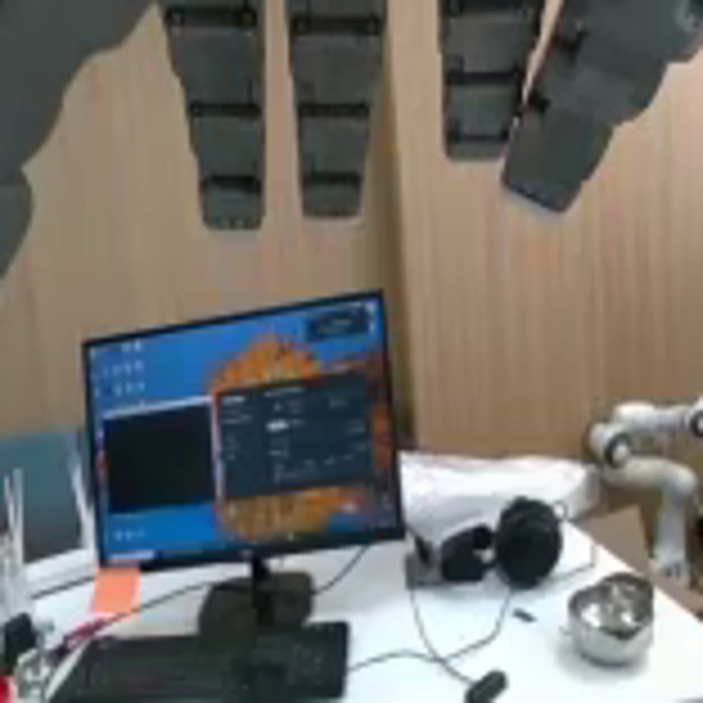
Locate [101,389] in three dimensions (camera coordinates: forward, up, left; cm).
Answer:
(107.7, -5.2, 45.1)

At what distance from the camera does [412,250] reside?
2587mm

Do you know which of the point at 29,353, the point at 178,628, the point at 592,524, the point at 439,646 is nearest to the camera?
the point at 439,646

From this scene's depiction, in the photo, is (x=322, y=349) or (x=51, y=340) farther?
(x=51, y=340)

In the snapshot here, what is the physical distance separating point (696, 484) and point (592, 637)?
2000mm

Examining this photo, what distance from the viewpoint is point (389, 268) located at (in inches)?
109.87

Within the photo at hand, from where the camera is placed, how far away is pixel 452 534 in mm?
1148

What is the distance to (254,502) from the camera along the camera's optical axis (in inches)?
41.61

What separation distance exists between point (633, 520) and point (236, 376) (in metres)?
1.64

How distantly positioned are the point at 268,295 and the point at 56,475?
3.436 ft

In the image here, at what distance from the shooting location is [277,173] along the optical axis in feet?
8.89

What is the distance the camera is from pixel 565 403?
2730mm

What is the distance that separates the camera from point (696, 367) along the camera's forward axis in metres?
2.85

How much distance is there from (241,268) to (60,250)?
0.77 meters

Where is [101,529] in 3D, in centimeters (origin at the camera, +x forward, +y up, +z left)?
(106.3, -24.0, 44.9)

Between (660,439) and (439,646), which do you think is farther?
(660,439)

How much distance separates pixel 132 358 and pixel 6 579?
38.7 centimetres

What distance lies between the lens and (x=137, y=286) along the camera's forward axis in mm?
2626

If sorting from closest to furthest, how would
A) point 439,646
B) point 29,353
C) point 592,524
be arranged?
point 439,646 → point 592,524 → point 29,353

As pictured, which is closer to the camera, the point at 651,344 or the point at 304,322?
the point at 304,322

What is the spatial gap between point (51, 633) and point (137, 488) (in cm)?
27.0

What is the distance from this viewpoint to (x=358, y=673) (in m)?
0.87

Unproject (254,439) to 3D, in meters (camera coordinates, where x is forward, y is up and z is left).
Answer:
(1.063, -0.116, 0.170)
